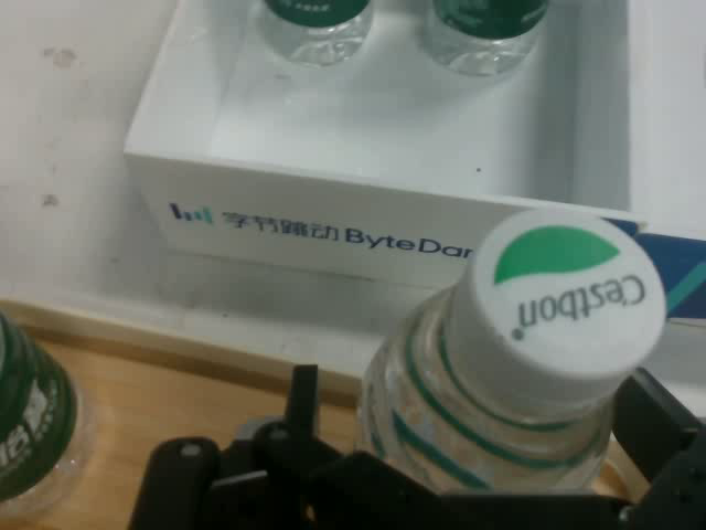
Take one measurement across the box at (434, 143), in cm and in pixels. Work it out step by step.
True span ≈ 20.0 cm
Opposite edges: (126, 143), (643, 143)
Apparent span = 643 − 126 = 517 px
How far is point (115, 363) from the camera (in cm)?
29.8
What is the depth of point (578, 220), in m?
0.123
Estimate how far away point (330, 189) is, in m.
0.257
